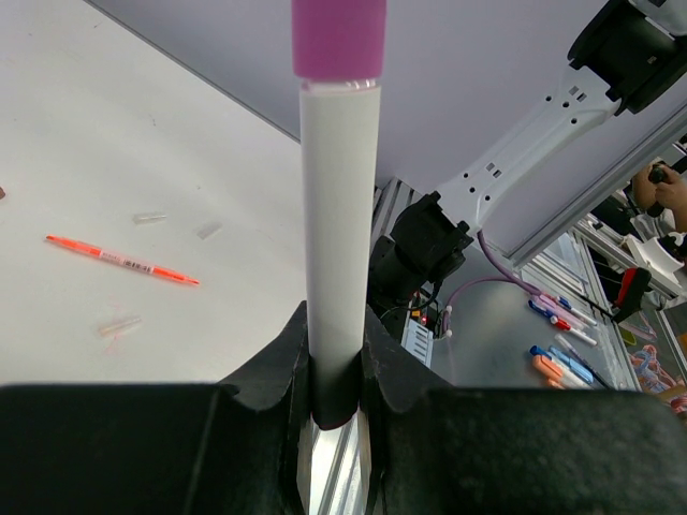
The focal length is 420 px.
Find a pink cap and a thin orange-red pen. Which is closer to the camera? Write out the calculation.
Pink cap: pixel (337, 34), depth ~ 5.6 cm
Thin orange-red pen: pixel (75, 246), depth ~ 38.1 cm
Depths: 5.6 < 38.1
Answer: pink cap
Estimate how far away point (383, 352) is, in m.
0.10
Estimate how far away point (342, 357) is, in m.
0.10
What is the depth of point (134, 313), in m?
0.37
